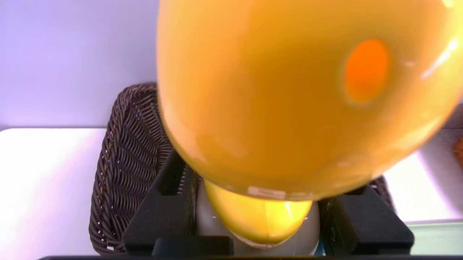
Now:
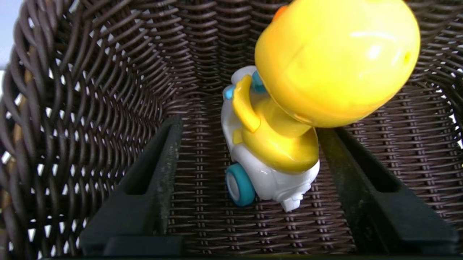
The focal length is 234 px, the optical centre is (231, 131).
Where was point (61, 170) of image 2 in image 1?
[119, 162]
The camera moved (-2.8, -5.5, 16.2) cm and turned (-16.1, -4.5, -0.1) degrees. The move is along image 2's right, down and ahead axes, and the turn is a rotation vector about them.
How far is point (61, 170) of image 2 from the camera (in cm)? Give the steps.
Same point in image 1: (119, 162)
Lens distortion: small
With the camera's turn undone = (119, 162) rotated by (16.1, 4.5, 0.1) degrees = (141, 96)
Disparity in x = 141 − 61 = 80 px
Pixels from centre = 141 − 231 = -90 px
Depth = (focal length × move right − pixels from centre × move ahead) / disparity = (234 × (-2.8) − (-90) × 16.2) / 80 = (-655.2 − (-1458)) / 80 = 802.8 / 80 = 10.0 cm
